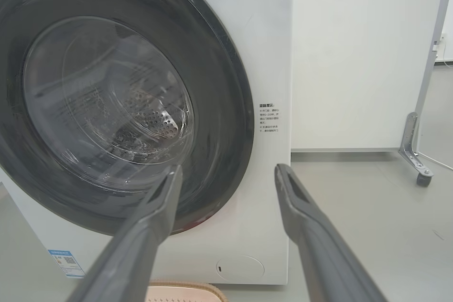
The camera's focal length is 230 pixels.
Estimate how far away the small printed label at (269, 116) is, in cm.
38.9
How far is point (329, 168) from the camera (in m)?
1.146
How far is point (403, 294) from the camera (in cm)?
56.9
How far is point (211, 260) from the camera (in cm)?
56.0
